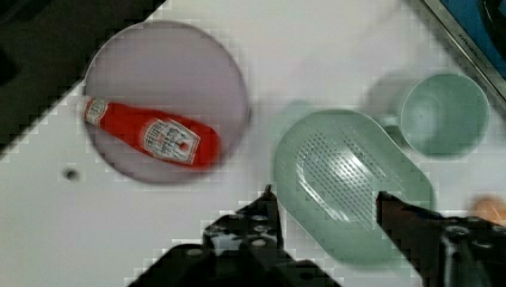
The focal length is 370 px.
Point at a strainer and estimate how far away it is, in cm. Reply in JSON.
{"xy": [351, 184], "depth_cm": 56.1}
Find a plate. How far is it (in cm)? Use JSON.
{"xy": [166, 59], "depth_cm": 56.4}
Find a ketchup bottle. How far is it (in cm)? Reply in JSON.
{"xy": [152, 135], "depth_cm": 50.2}
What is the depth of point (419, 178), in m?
0.56
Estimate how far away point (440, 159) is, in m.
0.55
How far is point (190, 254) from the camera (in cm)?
10.2
